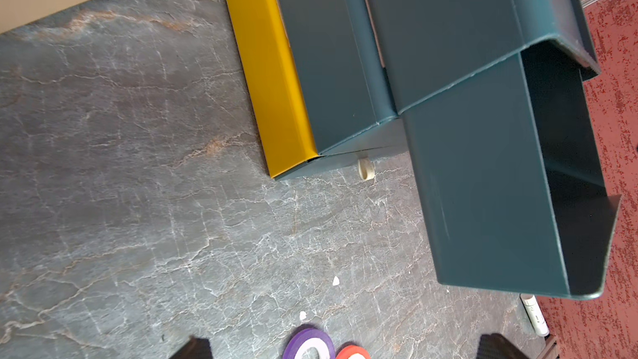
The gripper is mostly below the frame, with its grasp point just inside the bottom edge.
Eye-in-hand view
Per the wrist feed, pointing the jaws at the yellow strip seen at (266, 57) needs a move up.
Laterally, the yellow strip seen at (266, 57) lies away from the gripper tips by six centimetres to the left.
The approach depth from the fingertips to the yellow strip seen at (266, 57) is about eighteen centimetres.
